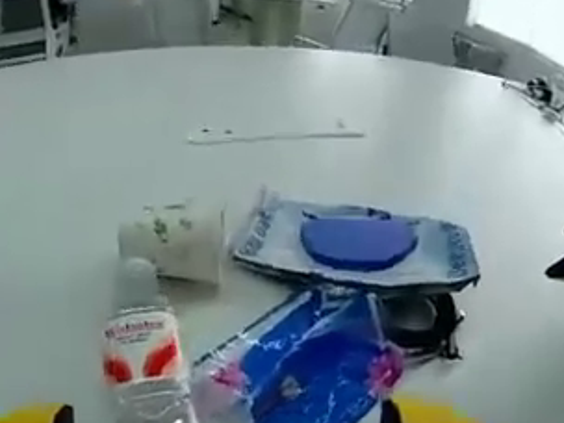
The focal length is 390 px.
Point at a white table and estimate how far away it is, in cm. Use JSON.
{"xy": [30, 166], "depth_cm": 46.6}
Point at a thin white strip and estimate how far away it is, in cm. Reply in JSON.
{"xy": [271, 134], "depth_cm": 56.7}
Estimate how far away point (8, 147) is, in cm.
50.9
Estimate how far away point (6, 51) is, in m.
1.968
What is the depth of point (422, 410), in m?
0.092
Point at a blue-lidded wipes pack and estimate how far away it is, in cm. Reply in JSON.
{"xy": [358, 243], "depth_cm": 33.2}
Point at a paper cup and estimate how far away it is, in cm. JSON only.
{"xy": [171, 240], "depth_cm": 29.7}
